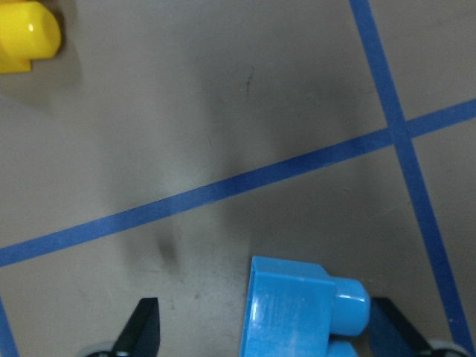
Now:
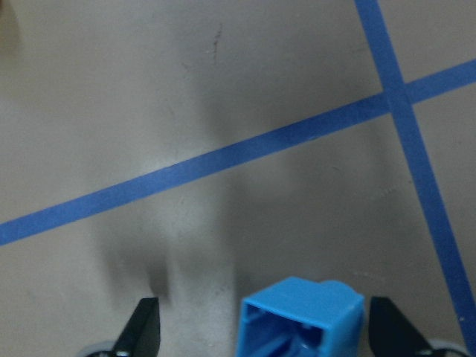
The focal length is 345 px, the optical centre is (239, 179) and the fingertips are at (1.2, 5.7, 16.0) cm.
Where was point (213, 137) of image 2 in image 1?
[243, 162]
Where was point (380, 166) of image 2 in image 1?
[384, 189]
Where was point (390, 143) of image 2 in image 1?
[392, 169]
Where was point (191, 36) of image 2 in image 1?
[228, 77]
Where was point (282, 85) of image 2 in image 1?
[303, 120]
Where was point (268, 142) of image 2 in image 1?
[290, 167]
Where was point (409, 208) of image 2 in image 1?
[408, 225]
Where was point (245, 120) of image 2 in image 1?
[271, 148]
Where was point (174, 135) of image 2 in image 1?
[209, 160]
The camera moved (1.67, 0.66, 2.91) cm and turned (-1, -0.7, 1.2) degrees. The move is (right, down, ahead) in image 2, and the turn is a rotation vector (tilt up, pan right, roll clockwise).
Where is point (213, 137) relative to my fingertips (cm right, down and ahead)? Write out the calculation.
Same point in image 1: (243, 162)
Lens distortion: small
With the camera's turn undone = (243, 162) rotated by (1, 0.7, -1.2) degrees = (247, 156)
Parallax in x = 247 - 213 = 34 px
Pixels from centre = 247 - 239 = 8 px
Depth = (focal length × move right - pixels from centre × move ahead) / parallax = (345 × 1.67 - 8 × 2.91) / 34 = (576.15 - 23.28) / 34 = 552.87 / 34 = 16.3 cm
Right of the camera = (x - centre x) × depth / focal length = (213 - 239) × 16.3 / 345 = -1.2 cm
Down from the camera = (y - centre y) × depth / focal length = (137 - 179) × 16.3 / 345 = -2.0 cm
From the fingertips = (right, down, depth) - fingertips = (-1.2, -2.0, 16.3) - (1.2, 5.7, 16.0) = (-2.4, -7.7, 0.3) cm
Between the fingers? no
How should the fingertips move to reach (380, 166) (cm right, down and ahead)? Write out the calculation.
Same point in image 1: (384, 189)
Lens distortion: small
With the camera's turn undone = (384, 189) rotated by (1, 0.7, -1.2) degrees = (389, 180)
Parallax in y = 180 - 166 = 14 px
Pixels from centre = 180 - 179 = 1 px
Depth = (focal length × move down - pixels from centre × move ahead) / parallax = (345 × 0.66 - 1 × 2.91) / 14 = (227.7 - 2.91) / 14 = 224.79 / 14 = 16.1 cm
Right of the camera = (x - centre x) × depth / focal length = (380 - 239) × 16.1 / 345 = 6.6 cm
Down from the camera = (y - centre y) × depth / focal length = (166 - 179) × 16.1 / 345 = -0.6 cm
From the fingertips = (right, down, depth) - fingertips = (6.6, -0.6, 16.1) - (1.2, 5.7, 16.0) = (5.4, -6.3, 0.1) cm
Between the fingers? no
